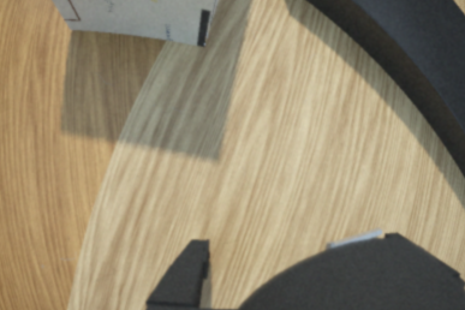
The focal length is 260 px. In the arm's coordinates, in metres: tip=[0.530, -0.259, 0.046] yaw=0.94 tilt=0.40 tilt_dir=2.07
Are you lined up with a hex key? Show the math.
Hex key: at (359, 236)
Where the gripper would land: (289, 240)
Offset right in the image ≈ 0.044 m
Offset up in the image ≈ 0.000 m
Image right, in the arm's axes = (cos(yaw), sin(yaw)) = (cos(0.94), sin(0.94)) = (0.590, 0.808)
Image up, in the arm's axes = (-sin(yaw), cos(yaw)) = (-0.808, 0.590)
Move = offset right * image right + offset up * image up = 0.044 * (0.590, 0.808) + 0.000 * (-0.808, 0.590) = (0.026, 0.036) m
Target = tip + move = (0.530, -0.259) + (0.026, 0.036) = (0.556, -0.223) m
Length of the move = sqrt(0.026^2 + 0.036^2) = 0.044 m
Lined up (within 0.02 m)? 0.044 >= 0.02, so no
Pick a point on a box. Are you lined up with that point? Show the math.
Box: at (421, 55)
Where the gripper would land: (289, 240)
Offset right in the image ≈ 0.091 m
Offset up in the image ≈ 0.115 m
Image right, in the arm's axes = (cos(yaw), sin(yaw)) = (cos(0.94), sin(0.94)) = (0.590, 0.808)
Image up, in the arm's axes = (-sin(yaw), cos(yaw)) = (-0.808, 0.590)
Move = offset right * image right + offset up * image up = 0.091 * (0.590, 0.808) + 0.115 * (-0.808, 0.590) = (-0.039, 0.141) m
Target = tip + move = (0.530, -0.259) + (-0.039, 0.141) = (0.491, -0.118) m
Length of the move = sqrt((-0.039)^2 + 0.141^2) = 0.146 m
Lined up (within 0.02 m)? 0.146 >= 0.02, so no
